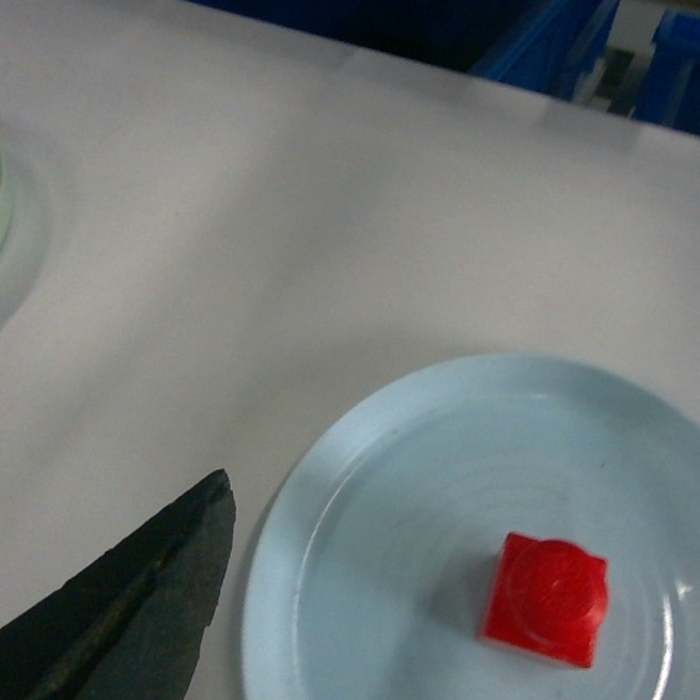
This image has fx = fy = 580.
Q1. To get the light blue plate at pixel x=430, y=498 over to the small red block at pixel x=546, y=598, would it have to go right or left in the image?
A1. right

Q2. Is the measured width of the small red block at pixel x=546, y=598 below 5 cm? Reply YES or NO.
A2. YES

